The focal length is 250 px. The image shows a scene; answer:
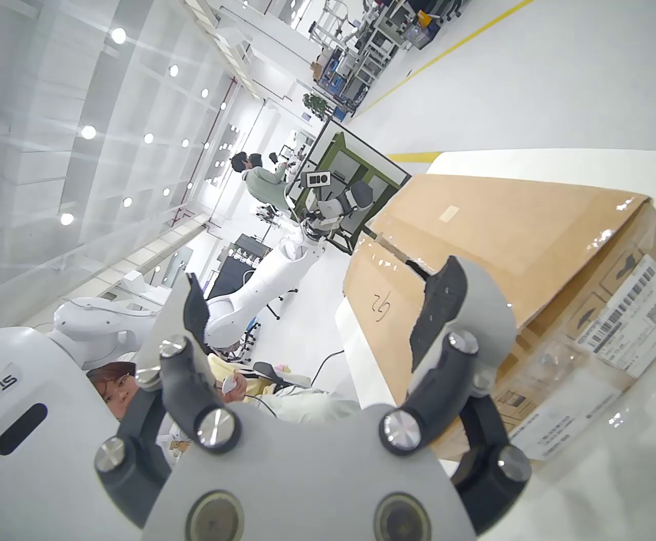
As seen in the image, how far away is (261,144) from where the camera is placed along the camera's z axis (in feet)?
20.92

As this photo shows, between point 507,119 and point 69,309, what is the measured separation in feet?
6.64

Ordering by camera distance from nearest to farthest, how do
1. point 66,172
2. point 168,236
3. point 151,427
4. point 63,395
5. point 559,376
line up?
point 151,427
point 559,376
point 63,395
point 66,172
point 168,236

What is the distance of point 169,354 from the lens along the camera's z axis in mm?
73

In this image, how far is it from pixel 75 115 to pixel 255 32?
4.01 metres

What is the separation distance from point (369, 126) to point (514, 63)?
276.3cm

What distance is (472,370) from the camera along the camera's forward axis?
67mm

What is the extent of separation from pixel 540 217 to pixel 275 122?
7133 millimetres

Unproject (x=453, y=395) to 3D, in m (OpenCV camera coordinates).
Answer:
(0.036, 0.037, 0.062)

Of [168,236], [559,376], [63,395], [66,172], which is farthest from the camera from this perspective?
[168,236]

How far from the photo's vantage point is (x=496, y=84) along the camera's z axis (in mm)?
1538

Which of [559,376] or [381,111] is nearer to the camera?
[559,376]

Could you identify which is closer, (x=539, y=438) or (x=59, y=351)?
(x=539, y=438)

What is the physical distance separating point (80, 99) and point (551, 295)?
5.55 meters

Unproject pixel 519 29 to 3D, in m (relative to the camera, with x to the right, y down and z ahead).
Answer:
(1.469, -1.664, 1.535)

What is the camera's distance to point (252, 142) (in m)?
6.39

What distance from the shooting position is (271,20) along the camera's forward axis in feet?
16.29

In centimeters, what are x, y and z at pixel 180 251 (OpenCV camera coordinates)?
(-350.3, -18.2, 610.2)

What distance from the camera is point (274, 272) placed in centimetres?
59.6

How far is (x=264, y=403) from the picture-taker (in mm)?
988

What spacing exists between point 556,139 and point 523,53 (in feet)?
3.06

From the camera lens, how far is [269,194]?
108.98 inches

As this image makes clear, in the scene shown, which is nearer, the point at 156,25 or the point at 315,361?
the point at 315,361
